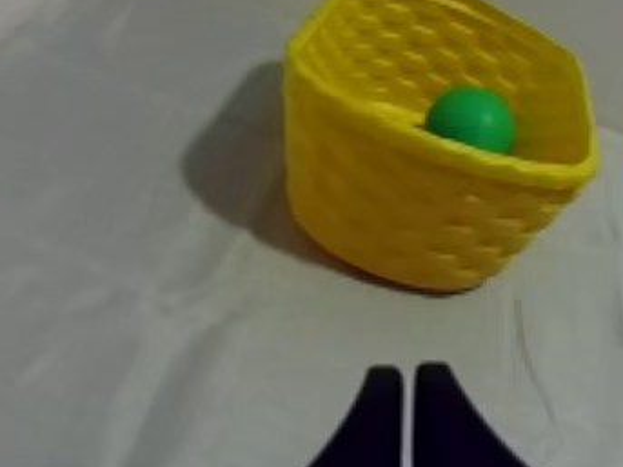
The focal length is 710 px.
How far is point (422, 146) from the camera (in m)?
0.350
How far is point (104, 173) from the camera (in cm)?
43.3
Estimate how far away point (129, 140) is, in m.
0.466
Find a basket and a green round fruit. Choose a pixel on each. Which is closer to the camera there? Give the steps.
Basket: at (420, 206), depth ~ 37.4 cm
Green round fruit: at (471, 119), depth ~ 47.8 cm
Comparison: 37.4 < 47.8
Closer to the camera: basket
